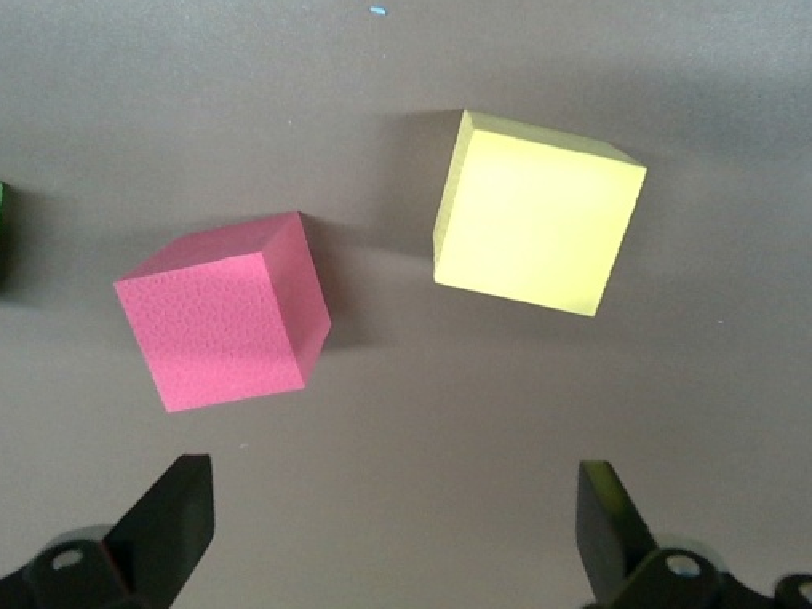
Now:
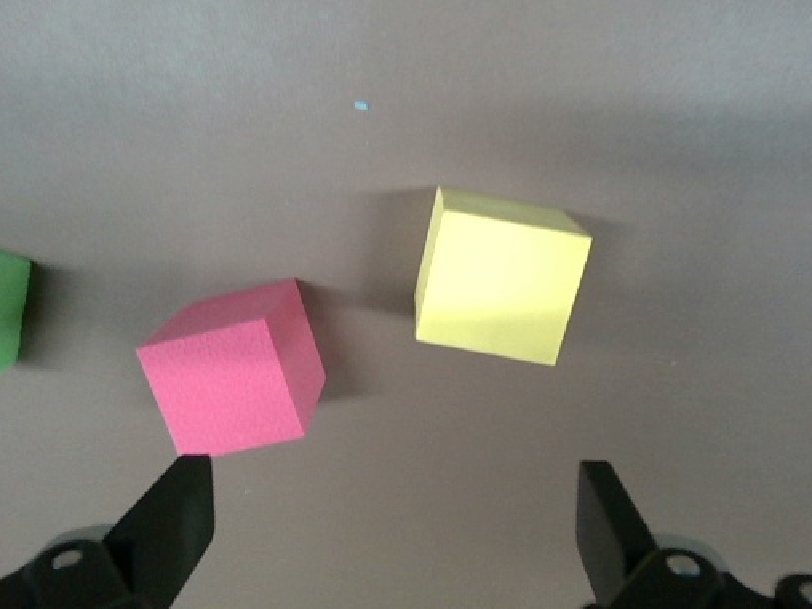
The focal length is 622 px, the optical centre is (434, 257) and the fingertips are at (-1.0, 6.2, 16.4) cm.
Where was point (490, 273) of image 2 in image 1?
[525, 206]
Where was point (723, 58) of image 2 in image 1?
out of view
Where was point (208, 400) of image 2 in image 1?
[196, 343]
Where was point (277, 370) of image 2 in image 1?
[274, 312]
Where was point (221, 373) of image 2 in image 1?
[211, 313]
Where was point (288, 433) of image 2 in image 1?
[286, 384]
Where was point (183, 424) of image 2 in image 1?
[167, 369]
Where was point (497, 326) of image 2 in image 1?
[529, 270]
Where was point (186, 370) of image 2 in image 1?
[171, 308]
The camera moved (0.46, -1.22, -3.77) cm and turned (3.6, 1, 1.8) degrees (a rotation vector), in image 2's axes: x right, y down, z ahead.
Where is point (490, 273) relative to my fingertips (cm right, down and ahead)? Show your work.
Same point in image 1: (525, 206)
Lens distortion: small
With the camera's turn undone = (525, 206) rotated by (-3.6, -1, -1.8) degrees = (513, 243)
Disparity in y = 243 - 273 = -30 px
Pixels from centre = 243 - 257 = -14 px
Depth = (focal length × move down - pixels from centre × move ahead) / disparity = (622 × (-1.22) - (-14) × (-3.77)) / (-30) = (-758.84 - 52.78) / (-30) = -811.62 / (-30) = 27.1 cm
Right of the camera = (x - centre x) × depth / focal length = (490 - 434) × 27.1 / 622 = 2.4 cm
Down from the camera = (y - centre y) × depth / focal length = (273 - 257) × 27.1 / 622 = 0.7 cm
Offset = (right, down, depth) - fingertips = (2.4, 0.7, 27.1) - (-1.0, 6.2, 16.4) = (3.4, -5.5, 10.7) cm
Is that point where the fingertips would close? no
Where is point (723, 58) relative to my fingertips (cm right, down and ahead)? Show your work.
Same point in image 1: out of view, so can't triangulate
Depth ≈ 29.7 cm
Right of the camera = (x - centre x) × depth / focal length = (723 - 434) × 29.7 / 622 = 13.8 cm
Down from the camera = (y - centre y) × depth / focal length = (58 - 257) × 29.7 / 622 = -9.5 cm
Offset = (right, down, depth) - fingertips = (13.8, -9.5, 29.7) - (-1.0, 6.2, 16.4) = (14.8, -15.7, 13.3) cm
Is that point where the fingertips would close? no
